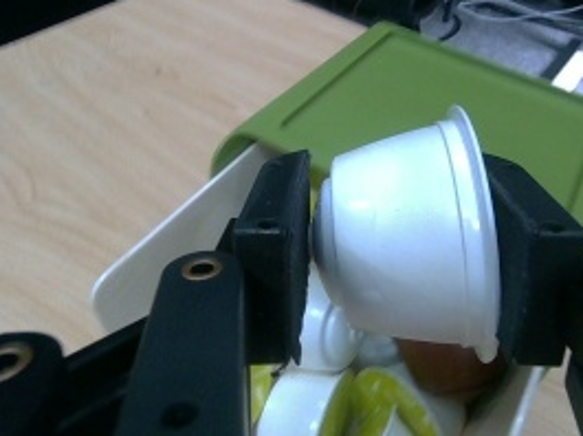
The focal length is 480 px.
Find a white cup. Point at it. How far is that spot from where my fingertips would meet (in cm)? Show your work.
Where the fingertips would meet: pixel (378, 199), depth ≈ 11.2 cm
White cup: pixel (408, 254), depth ≈ 8.1 cm
Forward = object depth − fingertip depth = 8.1 − 11.2 = -3.1 cm
Right of the fingertips ≈ 0.3 cm
Down from the fingertips ≈ 0.7 cm
Straight-line distance = √(forward² + right² + down²) = √((-3.1)² + 0.3² + 0.7²) = 3.2 cm
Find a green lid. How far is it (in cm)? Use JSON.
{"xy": [381, 91], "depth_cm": 22.9}
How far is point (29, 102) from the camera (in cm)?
39.8
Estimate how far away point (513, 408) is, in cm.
14.5
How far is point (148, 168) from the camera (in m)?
0.353
